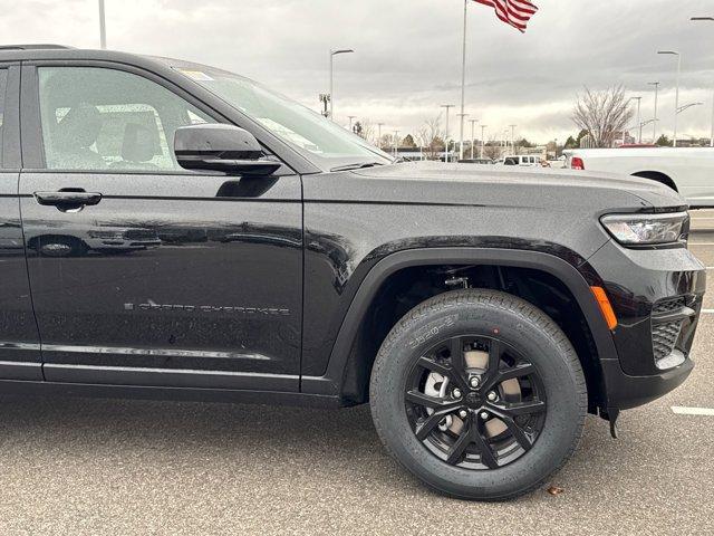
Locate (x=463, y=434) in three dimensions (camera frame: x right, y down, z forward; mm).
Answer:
(418, 655, 2752)

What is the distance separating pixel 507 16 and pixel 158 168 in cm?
1674

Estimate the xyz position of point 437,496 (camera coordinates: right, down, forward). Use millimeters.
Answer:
(328, 926, 2844)

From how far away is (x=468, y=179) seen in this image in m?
2.77

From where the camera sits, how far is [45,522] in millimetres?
2648

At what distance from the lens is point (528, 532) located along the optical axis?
8.46 ft

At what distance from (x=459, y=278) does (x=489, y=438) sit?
0.64 metres

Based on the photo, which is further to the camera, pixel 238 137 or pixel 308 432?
pixel 308 432

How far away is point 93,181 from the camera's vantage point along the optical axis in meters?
2.88

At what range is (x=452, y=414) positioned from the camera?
2.77 m

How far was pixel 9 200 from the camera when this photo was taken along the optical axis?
2916mm

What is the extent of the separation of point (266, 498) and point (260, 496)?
31mm

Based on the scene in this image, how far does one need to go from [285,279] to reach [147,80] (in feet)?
3.45

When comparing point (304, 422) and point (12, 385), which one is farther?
point (304, 422)

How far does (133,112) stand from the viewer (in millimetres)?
3020

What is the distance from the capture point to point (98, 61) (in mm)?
3006

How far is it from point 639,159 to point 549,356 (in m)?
9.85

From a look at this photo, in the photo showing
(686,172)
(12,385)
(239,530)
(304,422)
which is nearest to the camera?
(239,530)

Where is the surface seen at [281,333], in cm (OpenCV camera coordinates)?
(-30, 26, 281)

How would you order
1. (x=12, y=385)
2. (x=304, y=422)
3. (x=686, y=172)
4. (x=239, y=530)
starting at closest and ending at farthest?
(x=239, y=530) < (x=12, y=385) < (x=304, y=422) < (x=686, y=172)

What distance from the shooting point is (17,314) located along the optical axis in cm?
295

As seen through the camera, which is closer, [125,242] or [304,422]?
[125,242]

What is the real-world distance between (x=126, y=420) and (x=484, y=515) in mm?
1974
